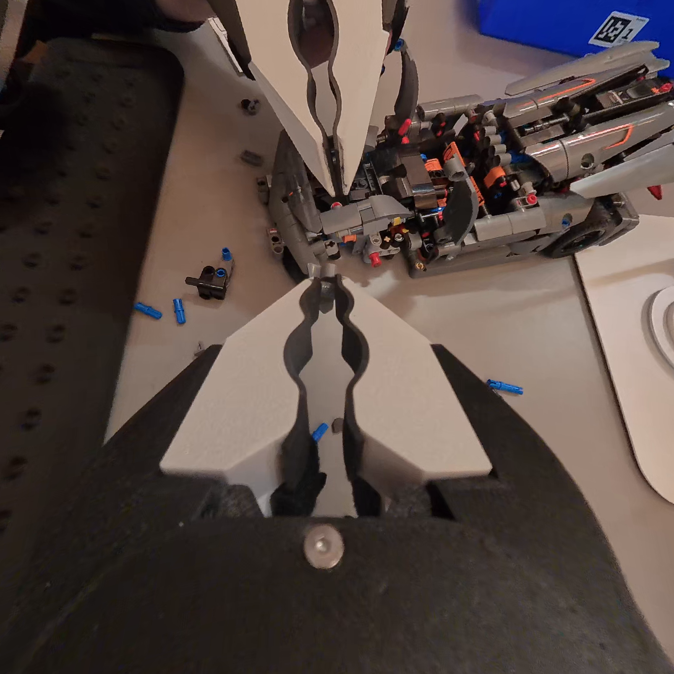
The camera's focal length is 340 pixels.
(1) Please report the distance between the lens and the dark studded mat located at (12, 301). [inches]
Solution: around 7 inches
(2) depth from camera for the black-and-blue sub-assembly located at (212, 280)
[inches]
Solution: around 8 inches
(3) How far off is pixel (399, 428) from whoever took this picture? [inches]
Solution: around 3 inches
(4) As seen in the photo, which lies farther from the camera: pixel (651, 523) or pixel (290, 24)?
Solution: pixel (651, 523)
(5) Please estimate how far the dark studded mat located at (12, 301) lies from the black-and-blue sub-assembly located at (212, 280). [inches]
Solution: around 4 inches
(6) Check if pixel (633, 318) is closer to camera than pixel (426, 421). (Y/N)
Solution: N
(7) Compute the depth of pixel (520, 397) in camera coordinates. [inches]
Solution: around 9 inches
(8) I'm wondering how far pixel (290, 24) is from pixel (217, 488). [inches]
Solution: around 7 inches
